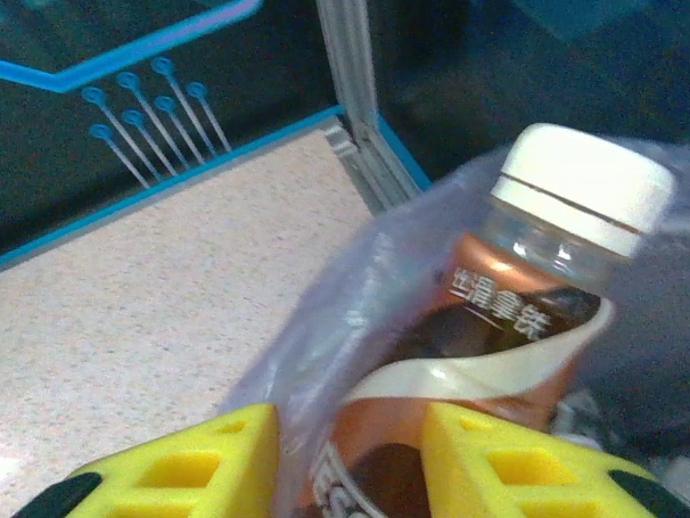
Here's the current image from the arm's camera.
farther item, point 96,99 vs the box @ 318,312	no box in view
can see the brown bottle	yes
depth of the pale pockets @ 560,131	not in the image
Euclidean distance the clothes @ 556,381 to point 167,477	no clothes visible
